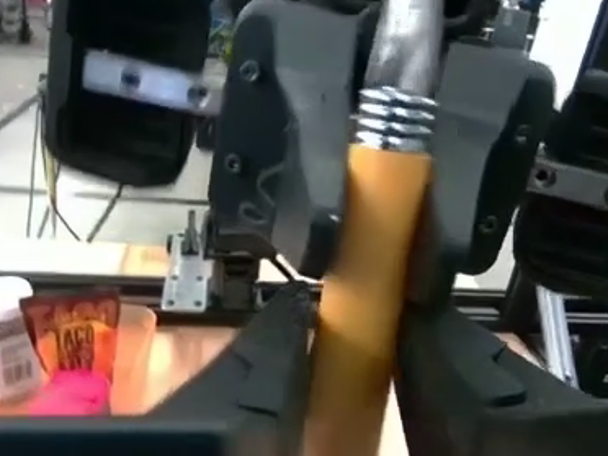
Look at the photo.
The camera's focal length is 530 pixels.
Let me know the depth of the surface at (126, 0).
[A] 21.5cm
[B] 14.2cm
[B] 14.2cm
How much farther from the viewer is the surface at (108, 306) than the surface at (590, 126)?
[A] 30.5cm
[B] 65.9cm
[A] 30.5cm
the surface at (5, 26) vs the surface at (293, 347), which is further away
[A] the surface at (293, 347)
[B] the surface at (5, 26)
[B] the surface at (5, 26)
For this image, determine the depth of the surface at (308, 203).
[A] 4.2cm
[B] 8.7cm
[B] 8.7cm
